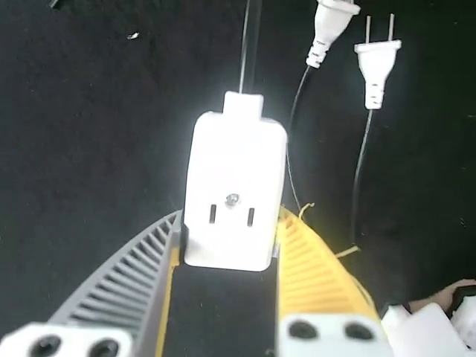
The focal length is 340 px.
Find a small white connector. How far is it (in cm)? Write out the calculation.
Position in the image: (377, 56)
Opposite edges: (358, 54), (392, 65)
Size in pixels = √((392 - 358)² + (65 - 54)²) = 36 px
Physical size ≈ 2.1 cm
Distance = focal length · physical size / size in pixels = 340 · 2.1 / 36 = 19.8 cm
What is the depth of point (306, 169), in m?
0.231
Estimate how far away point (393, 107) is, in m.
0.212
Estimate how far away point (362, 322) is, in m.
0.076
